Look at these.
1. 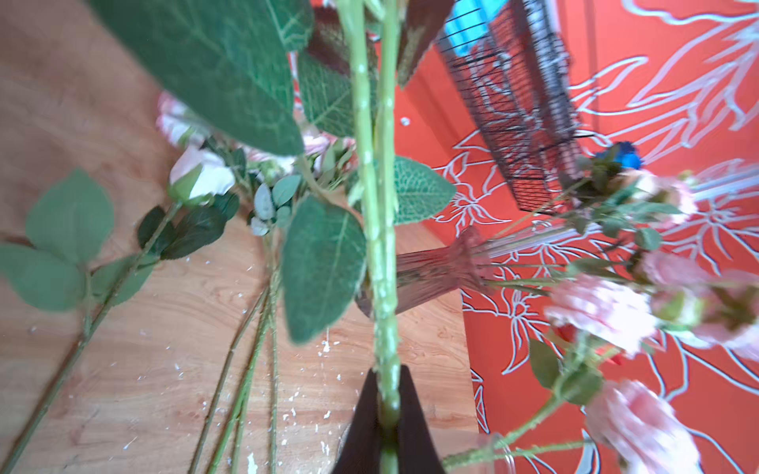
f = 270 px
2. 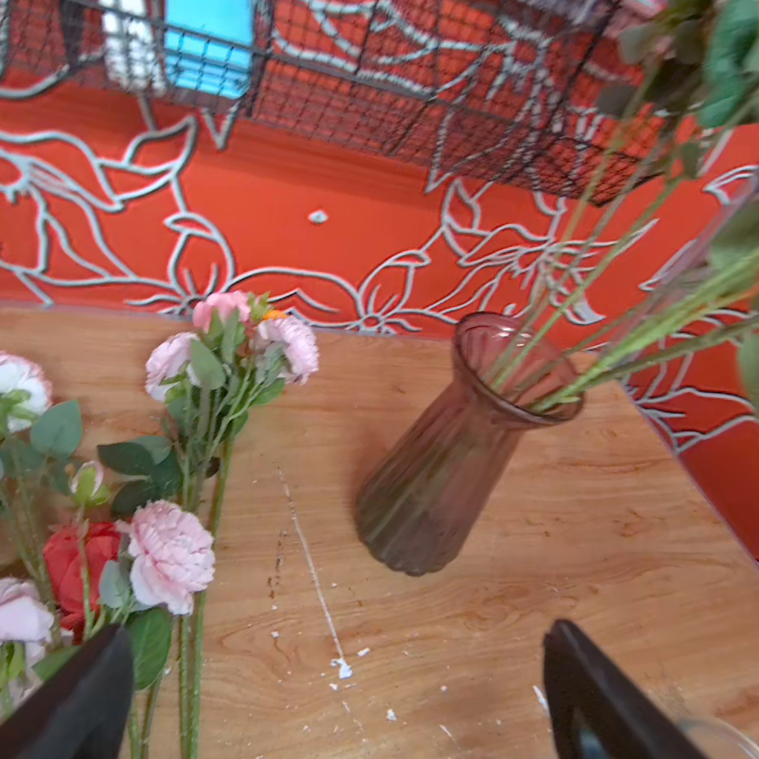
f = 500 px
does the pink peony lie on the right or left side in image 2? left
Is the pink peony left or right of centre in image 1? right
